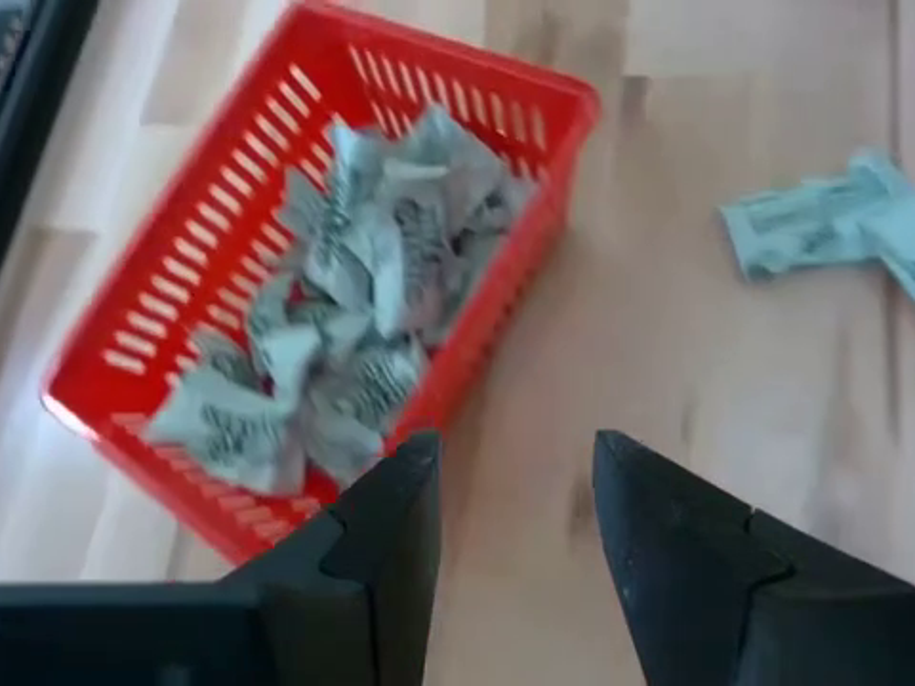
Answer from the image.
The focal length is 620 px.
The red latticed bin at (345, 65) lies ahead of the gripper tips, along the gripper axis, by 0.134 m.
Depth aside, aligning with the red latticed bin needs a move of 0.051 m to the left and 0.075 m up.
